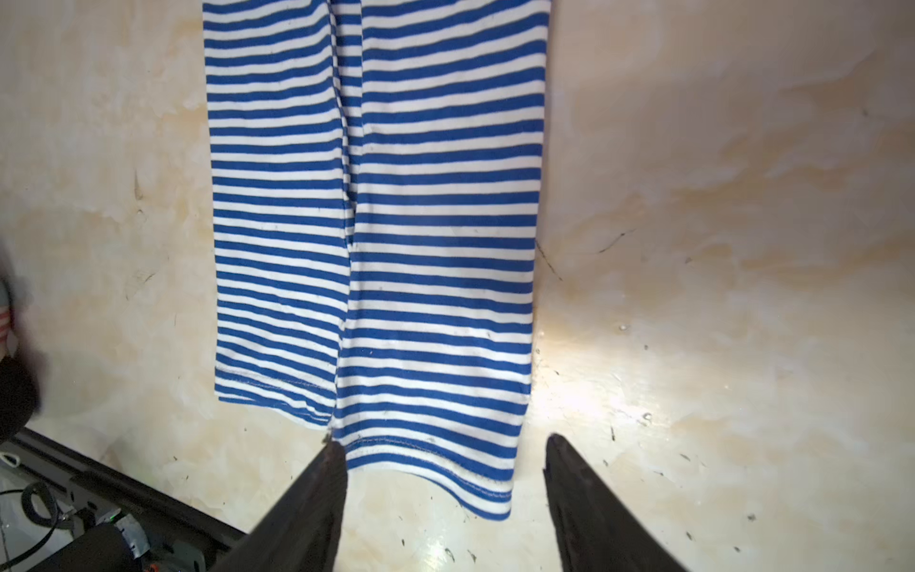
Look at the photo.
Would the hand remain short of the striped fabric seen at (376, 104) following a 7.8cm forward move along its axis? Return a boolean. true
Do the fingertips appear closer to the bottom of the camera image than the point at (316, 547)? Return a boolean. False.
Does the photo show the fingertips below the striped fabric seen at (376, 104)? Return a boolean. True.
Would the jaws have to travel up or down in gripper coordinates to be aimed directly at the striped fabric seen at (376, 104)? Move up.
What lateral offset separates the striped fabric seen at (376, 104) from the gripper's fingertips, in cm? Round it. Something like 3cm left.
